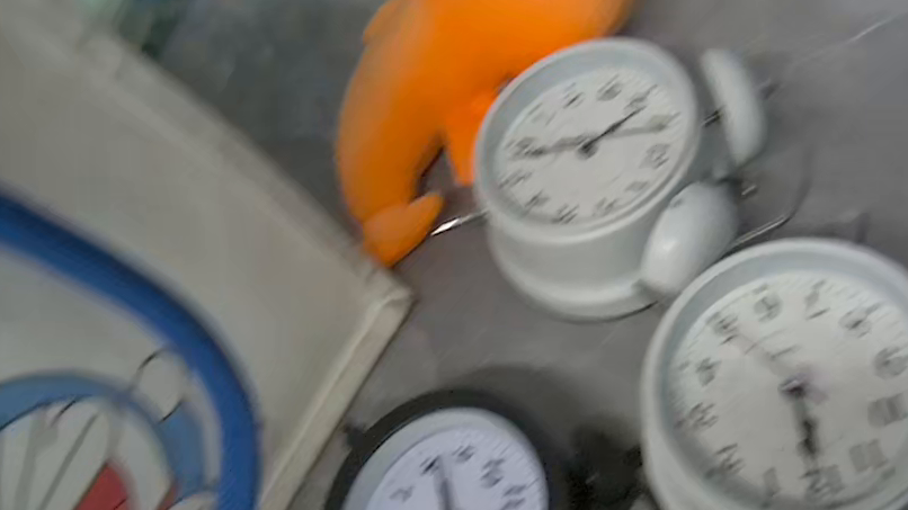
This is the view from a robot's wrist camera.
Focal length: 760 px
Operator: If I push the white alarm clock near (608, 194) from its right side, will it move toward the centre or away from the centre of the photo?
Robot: toward the centre
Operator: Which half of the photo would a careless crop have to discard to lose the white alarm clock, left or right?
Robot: right
